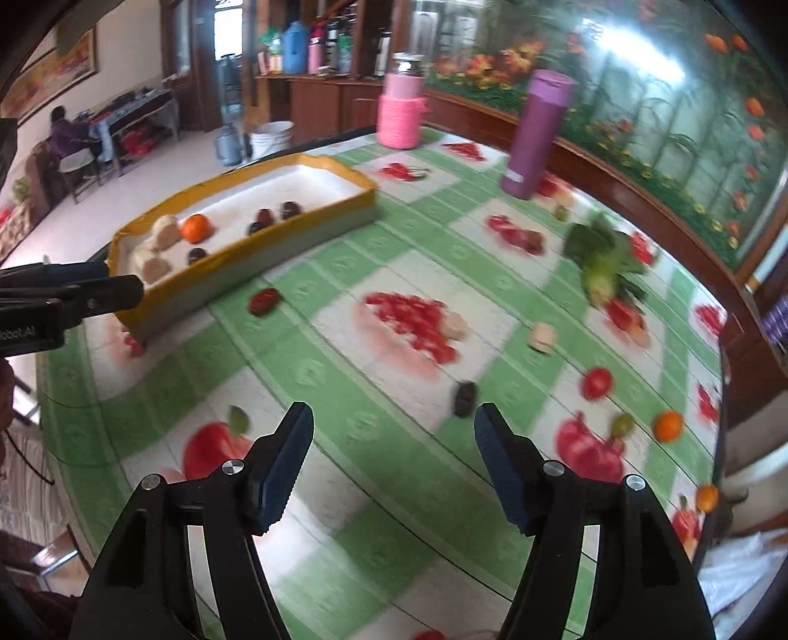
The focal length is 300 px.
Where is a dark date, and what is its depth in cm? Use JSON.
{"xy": [466, 398], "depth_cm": 20.5}
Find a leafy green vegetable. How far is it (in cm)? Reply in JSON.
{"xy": [604, 266], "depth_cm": 28.6}
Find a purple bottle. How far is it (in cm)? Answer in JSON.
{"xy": [537, 133], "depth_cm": 33.3}
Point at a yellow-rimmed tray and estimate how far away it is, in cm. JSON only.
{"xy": [246, 276], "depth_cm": 25.6}
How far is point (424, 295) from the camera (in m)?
0.274
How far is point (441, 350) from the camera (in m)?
0.242
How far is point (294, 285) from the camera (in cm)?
26.6
